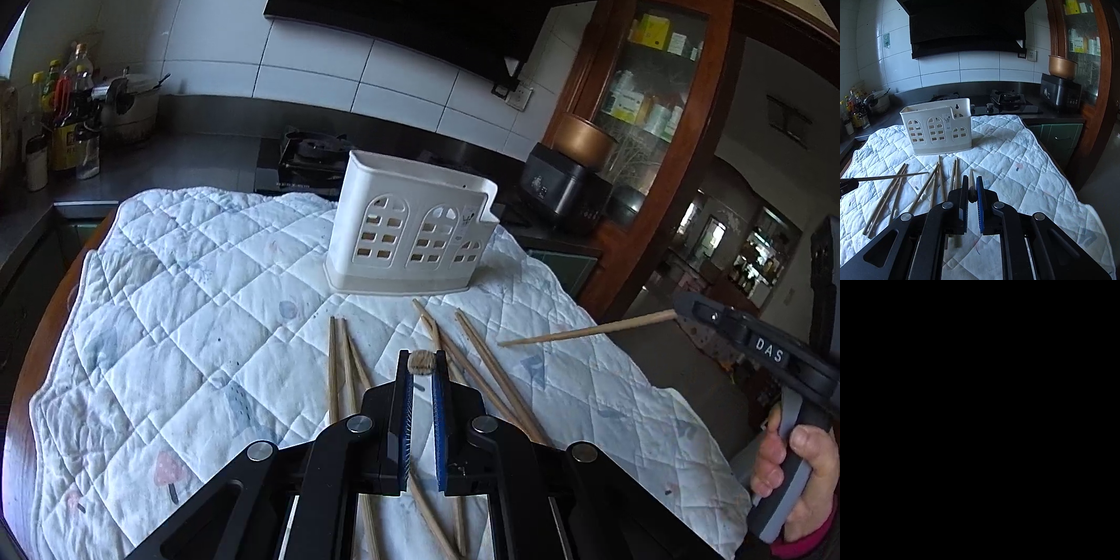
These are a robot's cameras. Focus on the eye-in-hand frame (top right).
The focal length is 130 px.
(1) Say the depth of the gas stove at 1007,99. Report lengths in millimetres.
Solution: Somewhere near 840 mm.
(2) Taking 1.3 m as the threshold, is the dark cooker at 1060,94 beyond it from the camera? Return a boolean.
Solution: False
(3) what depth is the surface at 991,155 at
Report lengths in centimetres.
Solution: Depth: 37.8 cm.
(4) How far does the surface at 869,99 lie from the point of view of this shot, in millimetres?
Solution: Close to 666 mm.
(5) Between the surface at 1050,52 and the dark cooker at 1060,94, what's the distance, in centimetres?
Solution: It comes to 60.1 cm.
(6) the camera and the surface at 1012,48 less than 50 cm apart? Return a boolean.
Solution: False
